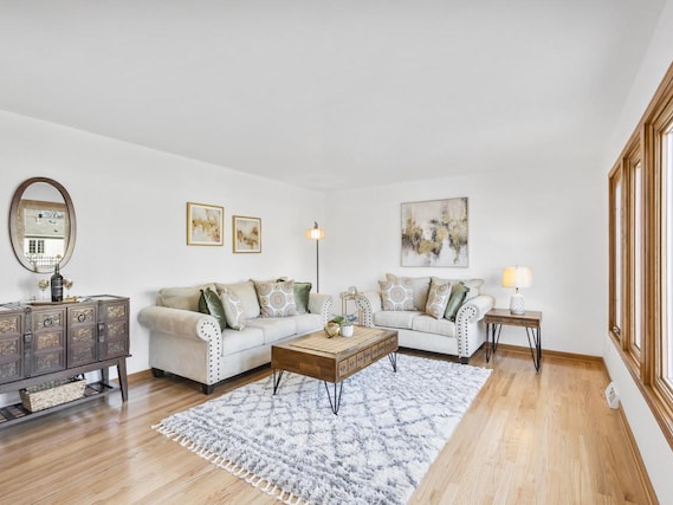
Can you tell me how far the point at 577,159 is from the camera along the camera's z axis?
4.45 m

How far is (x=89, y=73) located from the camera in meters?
2.26

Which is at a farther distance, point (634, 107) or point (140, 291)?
point (140, 291)

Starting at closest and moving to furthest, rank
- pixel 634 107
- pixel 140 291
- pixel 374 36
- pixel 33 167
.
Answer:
pixel 374 36, pixel 634 107, pixel 33 167, pixel 140 291

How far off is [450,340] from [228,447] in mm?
2806

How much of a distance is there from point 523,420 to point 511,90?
2.43m

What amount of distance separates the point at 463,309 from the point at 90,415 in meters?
3.74

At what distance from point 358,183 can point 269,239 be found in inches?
66.3

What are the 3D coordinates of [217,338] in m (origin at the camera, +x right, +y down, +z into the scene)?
(-1.10, 0.79, 3.34)

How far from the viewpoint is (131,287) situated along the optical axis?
12.1ft

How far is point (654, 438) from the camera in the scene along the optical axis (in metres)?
1.94

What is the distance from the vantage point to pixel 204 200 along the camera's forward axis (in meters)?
4.44

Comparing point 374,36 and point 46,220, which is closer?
point 374,36

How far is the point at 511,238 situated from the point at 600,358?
1.72 m

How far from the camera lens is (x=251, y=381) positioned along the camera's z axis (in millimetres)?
3659

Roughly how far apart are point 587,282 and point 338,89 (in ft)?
12.7

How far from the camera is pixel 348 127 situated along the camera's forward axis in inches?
129

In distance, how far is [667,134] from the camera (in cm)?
210

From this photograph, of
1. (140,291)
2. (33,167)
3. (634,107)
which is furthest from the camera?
(140,291)

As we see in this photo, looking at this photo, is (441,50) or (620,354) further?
(620,354)

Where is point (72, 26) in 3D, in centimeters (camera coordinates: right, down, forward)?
(-132, -113, 179)

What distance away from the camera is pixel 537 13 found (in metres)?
1.75

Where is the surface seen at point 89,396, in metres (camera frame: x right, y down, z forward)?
(-2.03, 1.18, 2.95)
